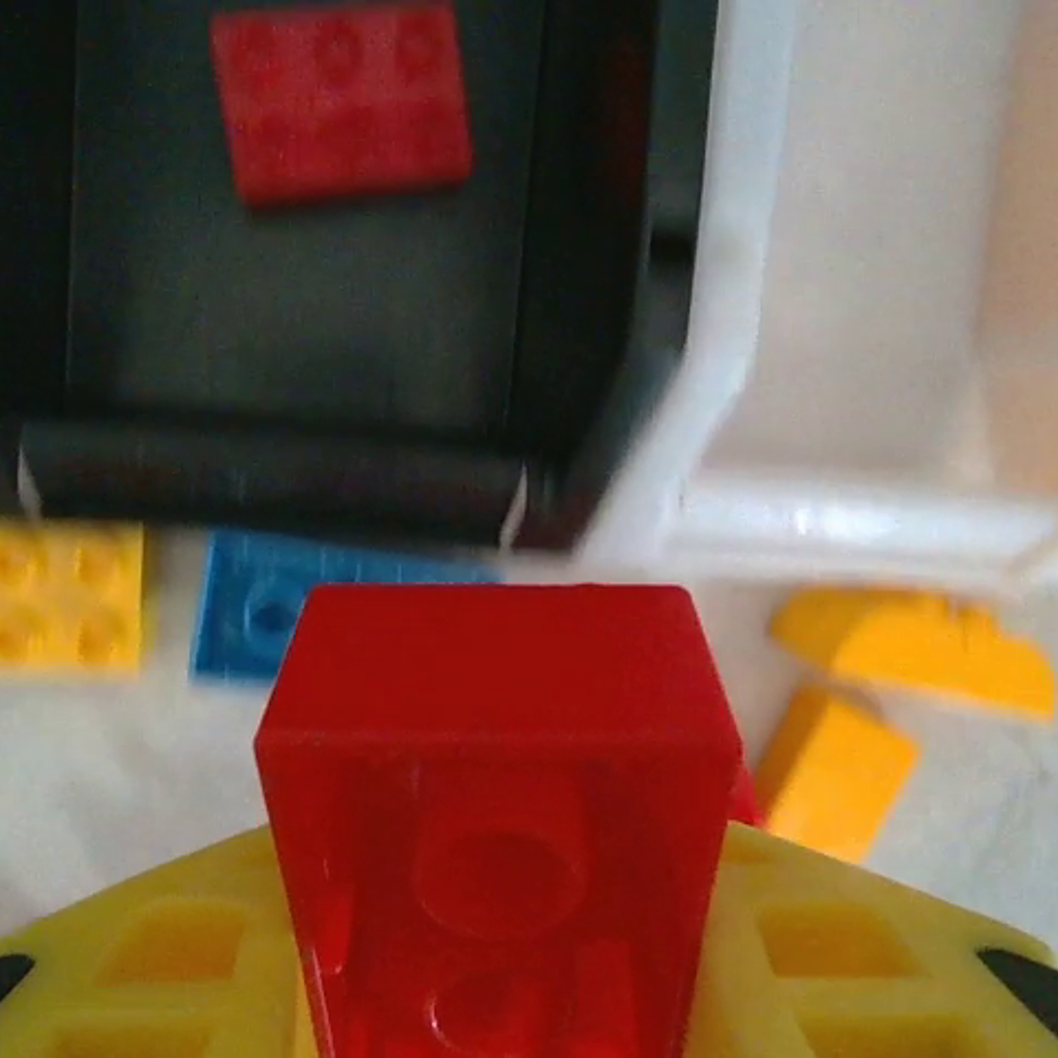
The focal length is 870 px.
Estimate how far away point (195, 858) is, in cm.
7.8
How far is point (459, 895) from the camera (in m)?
0.06
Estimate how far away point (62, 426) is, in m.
0.15
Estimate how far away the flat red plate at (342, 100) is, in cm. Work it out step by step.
Real span ≈ 4.8 cm
Edge pixels: (224, 113), (465, 87)
Span in the image = sqrt((465 - 224)^2 + (113 - 87)^2) = 242 px
Distance from the camera = focal length * real span / span in the image = 870 * 4.8 / 242 = 17.3 cm
